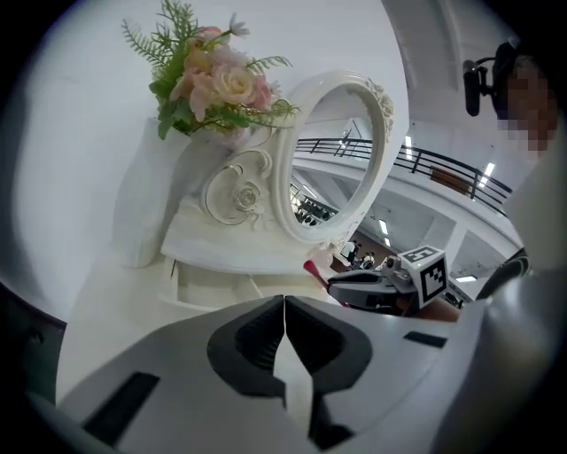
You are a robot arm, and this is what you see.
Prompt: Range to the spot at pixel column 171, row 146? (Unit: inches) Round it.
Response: 5

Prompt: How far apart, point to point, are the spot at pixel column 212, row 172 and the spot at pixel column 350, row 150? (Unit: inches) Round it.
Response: 181

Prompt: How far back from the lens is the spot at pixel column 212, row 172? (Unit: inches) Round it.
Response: 10

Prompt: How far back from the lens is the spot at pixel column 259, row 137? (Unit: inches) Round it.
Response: 10

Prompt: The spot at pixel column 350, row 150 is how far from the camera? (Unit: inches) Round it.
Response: 139

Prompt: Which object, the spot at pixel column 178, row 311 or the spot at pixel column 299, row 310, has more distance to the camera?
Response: spot at pixel column 178, row 311

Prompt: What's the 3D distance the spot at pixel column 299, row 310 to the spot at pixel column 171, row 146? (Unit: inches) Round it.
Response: 10

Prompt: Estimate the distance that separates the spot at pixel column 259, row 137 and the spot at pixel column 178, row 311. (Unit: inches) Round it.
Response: 13

